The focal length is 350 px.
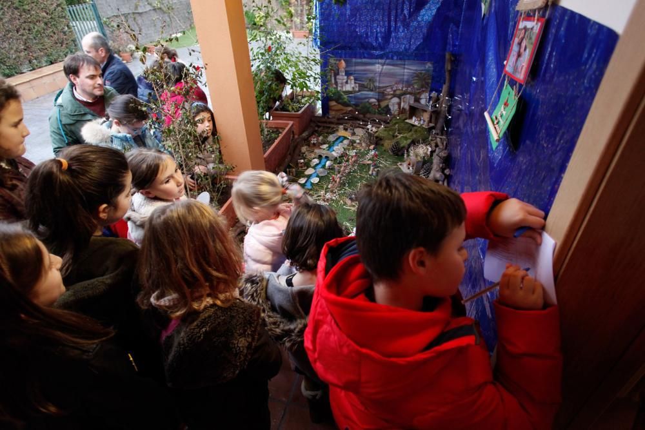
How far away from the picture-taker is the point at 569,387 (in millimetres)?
1075

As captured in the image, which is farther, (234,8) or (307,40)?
(307,40)

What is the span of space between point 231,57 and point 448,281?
3.17 m

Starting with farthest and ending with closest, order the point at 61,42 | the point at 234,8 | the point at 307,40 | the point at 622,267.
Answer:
the point at 61,42 → the point at 307,40 → the point at 234,8 → the point at 622,267

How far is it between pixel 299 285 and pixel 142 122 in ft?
7.24

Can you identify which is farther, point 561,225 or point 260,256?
point 260,256

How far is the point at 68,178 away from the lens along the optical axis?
148cm

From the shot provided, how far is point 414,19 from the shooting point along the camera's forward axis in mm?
5176

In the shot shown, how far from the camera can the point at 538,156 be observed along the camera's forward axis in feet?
3.76

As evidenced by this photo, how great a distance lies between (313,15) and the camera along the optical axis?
5.45 metres

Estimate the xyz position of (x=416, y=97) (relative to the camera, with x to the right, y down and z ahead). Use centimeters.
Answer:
(155, -192, 569)

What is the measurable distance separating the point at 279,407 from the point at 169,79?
3.27 meters

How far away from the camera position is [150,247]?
1279mm

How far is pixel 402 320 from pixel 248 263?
162cm

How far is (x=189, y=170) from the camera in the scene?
11.3 feet

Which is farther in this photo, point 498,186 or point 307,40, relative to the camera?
point 307,40

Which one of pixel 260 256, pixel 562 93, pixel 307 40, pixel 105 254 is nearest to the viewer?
pixel 562 93

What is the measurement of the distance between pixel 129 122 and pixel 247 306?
7.47 feet

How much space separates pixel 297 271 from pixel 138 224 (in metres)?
1.15

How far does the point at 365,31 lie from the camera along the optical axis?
5.39 meters

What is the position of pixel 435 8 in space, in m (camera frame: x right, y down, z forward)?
(1.64, -3.00, 5.04)

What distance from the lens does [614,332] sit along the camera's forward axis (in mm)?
947

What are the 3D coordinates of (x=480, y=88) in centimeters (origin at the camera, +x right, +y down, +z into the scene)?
(124, -99, 271)
